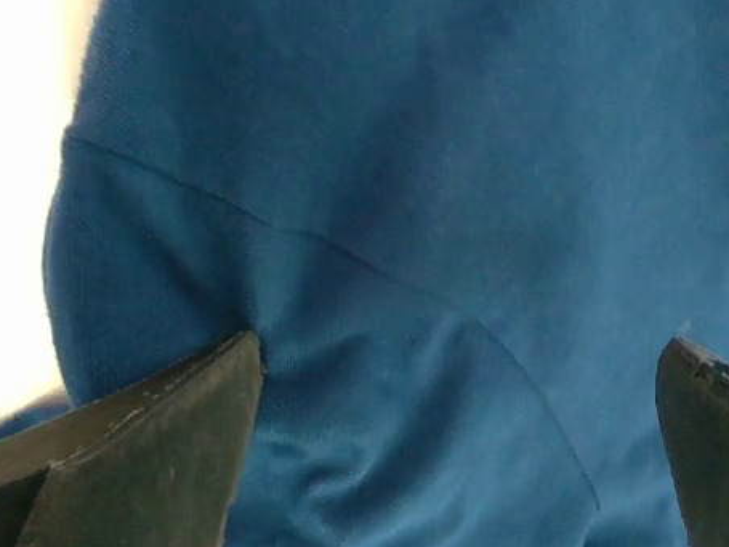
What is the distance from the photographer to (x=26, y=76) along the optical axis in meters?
0.124

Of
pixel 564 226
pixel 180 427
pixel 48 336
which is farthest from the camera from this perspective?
pixel 564 226

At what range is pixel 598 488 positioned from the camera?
205 mm

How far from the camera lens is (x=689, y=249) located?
181 mm

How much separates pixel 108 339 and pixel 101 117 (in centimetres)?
4.3

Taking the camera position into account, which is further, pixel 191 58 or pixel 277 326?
pixel 277 326

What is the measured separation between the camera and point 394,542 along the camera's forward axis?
7.44 inches

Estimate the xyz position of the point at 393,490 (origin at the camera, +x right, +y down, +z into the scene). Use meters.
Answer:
(0.008, 0.055, 0.178)

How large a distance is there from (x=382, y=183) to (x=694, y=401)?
0.075 m

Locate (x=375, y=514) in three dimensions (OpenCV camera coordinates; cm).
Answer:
(0.3, 6.2, 17.9)

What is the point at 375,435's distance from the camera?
0.559 ft

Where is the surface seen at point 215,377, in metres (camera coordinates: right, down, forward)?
(-0.027, 0.019, 0.131)

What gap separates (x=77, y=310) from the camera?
5.46 inches

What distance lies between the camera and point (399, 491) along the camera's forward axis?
178mm

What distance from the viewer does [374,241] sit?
5.97 inches

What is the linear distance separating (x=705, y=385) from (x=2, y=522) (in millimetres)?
102

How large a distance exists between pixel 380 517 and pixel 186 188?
97 millimetres

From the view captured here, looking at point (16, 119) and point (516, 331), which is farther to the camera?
point (516, 331)

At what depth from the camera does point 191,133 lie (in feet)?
0.443

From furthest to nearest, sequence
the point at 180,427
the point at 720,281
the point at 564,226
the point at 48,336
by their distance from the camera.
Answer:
the point at 720,281 > the point at 564,226 > the point at 48,336 > the point at 180,427

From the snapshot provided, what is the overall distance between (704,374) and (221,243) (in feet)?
0.312

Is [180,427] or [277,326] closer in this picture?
[180,427]

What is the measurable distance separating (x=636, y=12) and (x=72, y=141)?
120mm
